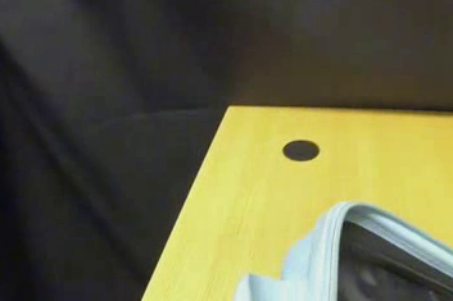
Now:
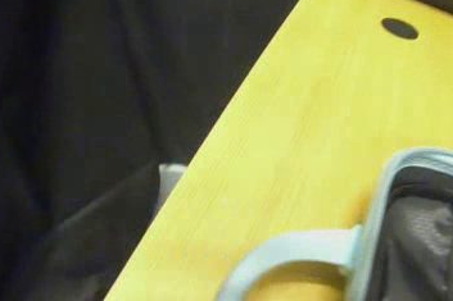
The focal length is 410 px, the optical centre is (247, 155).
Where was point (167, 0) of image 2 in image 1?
[109, 165]
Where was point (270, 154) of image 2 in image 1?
out of view
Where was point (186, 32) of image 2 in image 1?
[136, 187]
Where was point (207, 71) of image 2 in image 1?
[166, 215]
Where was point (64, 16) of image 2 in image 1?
[28, 199]
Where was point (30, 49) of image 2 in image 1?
[8, 233]
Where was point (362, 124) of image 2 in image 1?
[261, 265]
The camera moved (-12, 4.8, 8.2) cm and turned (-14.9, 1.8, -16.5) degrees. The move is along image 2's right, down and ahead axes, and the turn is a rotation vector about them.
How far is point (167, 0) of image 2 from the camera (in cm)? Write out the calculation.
Match in image 1: (109, 165)
Lens distortion: too large to triangulate
Estimated depth ≈ 63.6 cm
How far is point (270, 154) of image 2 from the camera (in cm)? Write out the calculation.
Match in image 1: out of view, so can't triangulate
Estimated depth ≈ 30.0 cm
